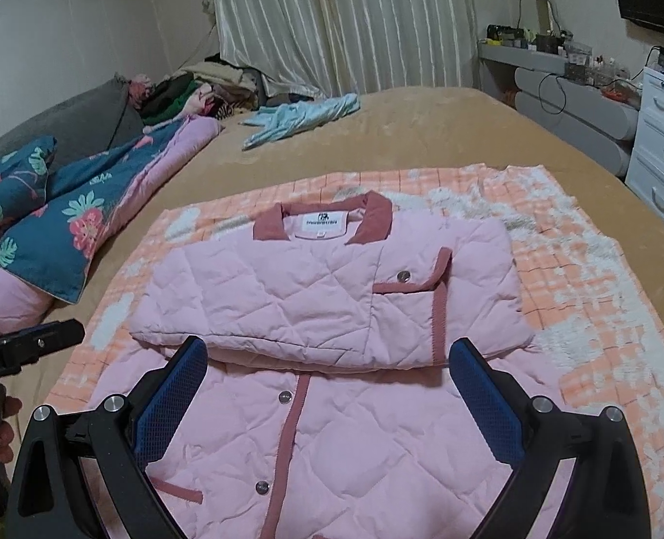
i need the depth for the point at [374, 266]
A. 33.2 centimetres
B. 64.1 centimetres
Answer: A.
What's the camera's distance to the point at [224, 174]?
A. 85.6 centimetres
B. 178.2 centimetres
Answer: A.
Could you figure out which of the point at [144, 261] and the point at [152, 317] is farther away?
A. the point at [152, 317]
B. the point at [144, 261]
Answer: B.
